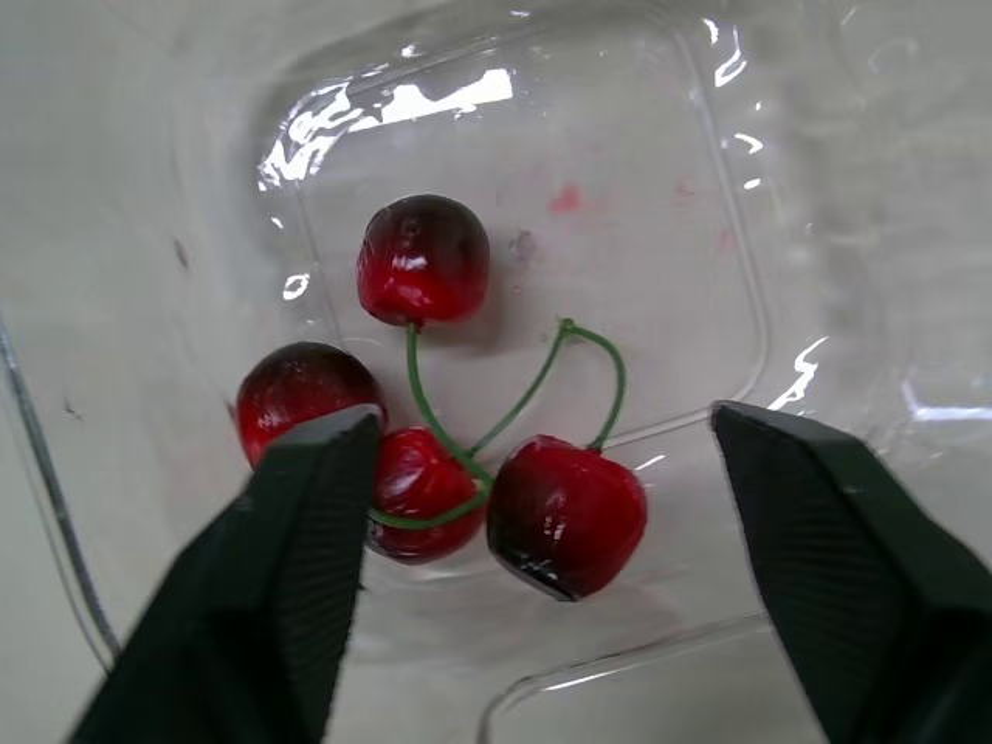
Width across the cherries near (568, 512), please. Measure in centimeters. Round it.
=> Around 3 centimeters, I'd say.
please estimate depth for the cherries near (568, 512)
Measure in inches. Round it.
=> The depth is 4 inches.
